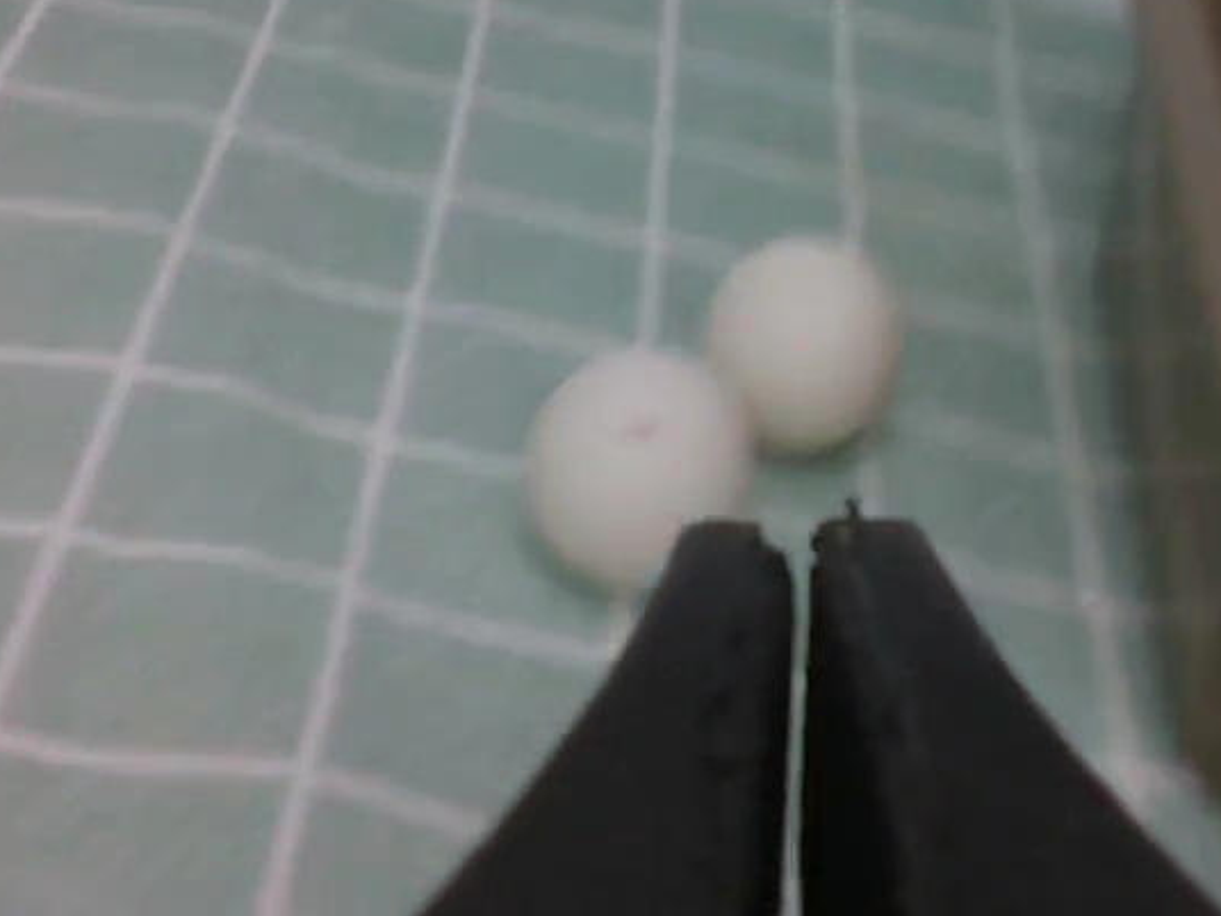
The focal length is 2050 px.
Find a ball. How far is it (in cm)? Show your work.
Position in the image: (809, 322)
Edges: (753, 254), (867, 428)
Apparent size = sqrt((867 - 753)^2 + (428 - 254)^2) = 208 px
Physical size: about 4.0 cm
Depth = focal length * physical size / apparent size = 2050 * 4.0 / 208 = 39.4 cm
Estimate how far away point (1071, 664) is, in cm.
38.3
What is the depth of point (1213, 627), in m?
0.35
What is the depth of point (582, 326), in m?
0.42
